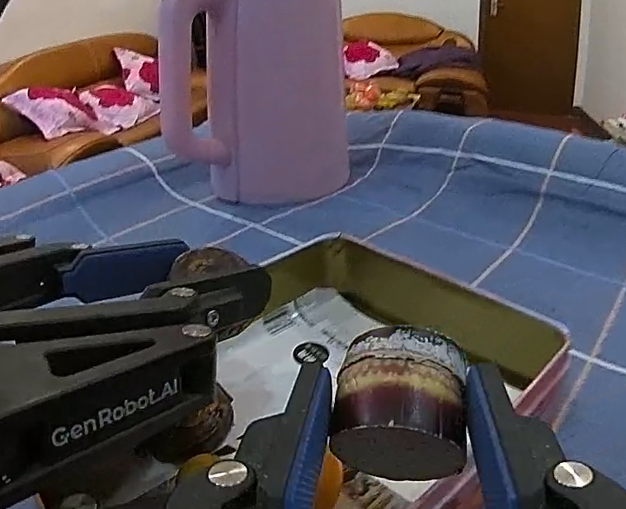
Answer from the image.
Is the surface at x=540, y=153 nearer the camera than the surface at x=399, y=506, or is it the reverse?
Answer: Measured from the camera, the closer of the surface at x=540, y=153 and the surface at x=399, y=506 is the surface at x=399, y=506.
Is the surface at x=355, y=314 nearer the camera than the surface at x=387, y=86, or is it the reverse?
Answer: Measured from the camera, the closer of the surface at x=355, y=314 and the surface at x=387, y=86 is the surface at x=355, y=314.
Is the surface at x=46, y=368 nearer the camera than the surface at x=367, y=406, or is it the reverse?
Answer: Measured from the camera, the closer of the surface at x=46, y=368 and the surface at x=367, y=406 is the surface at x=46, y=368.
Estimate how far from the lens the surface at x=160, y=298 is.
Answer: The image puts the surface at x=160, y=298 at a depth of 133 mm.
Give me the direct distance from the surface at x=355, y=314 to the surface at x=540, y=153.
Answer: The real-world distance between the surface at x=355, y=314 and the surface at x=540, y=153 is approximately 231 mm.
